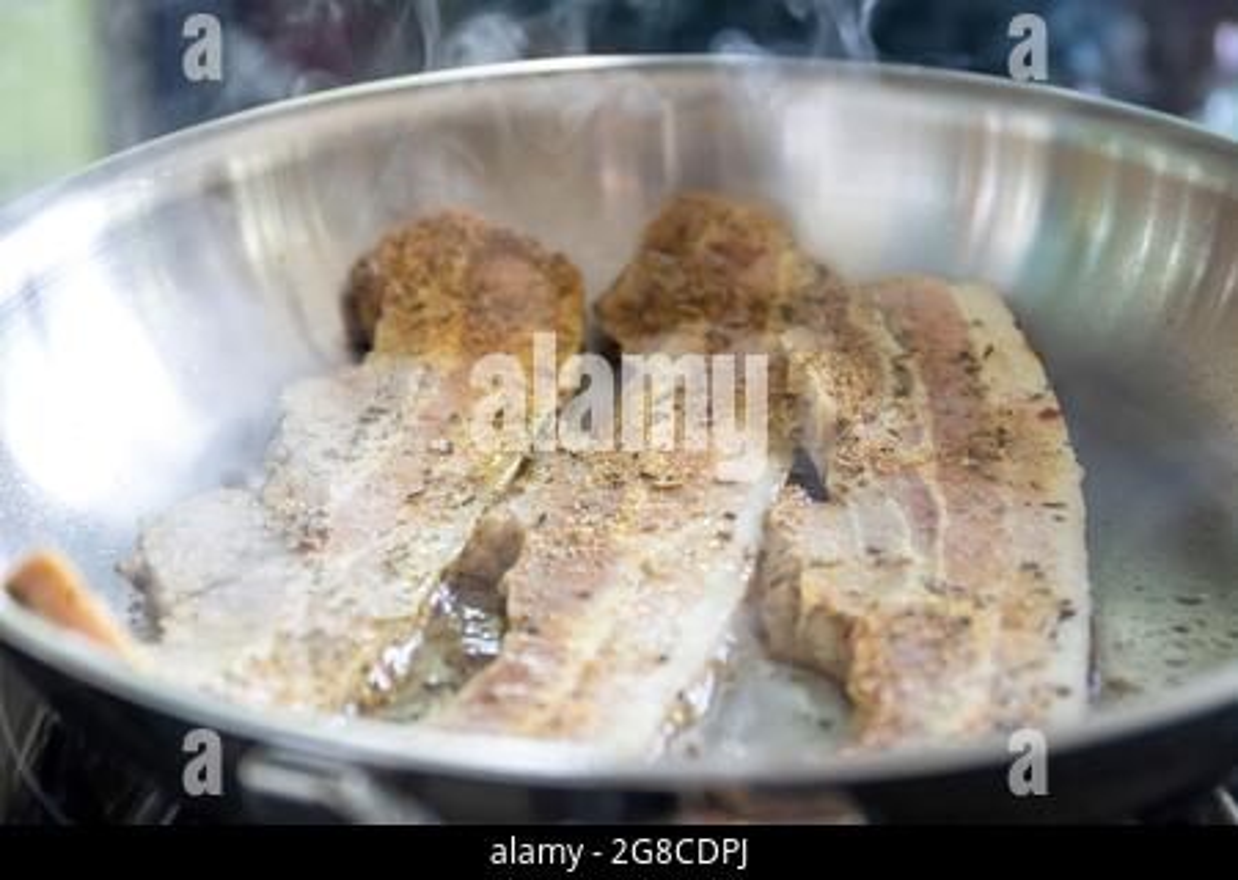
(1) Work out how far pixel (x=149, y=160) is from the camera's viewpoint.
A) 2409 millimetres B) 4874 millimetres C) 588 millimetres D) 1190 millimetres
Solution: C
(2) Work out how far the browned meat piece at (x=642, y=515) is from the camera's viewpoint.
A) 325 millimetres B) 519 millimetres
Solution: B
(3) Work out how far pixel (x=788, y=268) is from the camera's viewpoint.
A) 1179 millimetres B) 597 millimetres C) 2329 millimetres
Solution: B
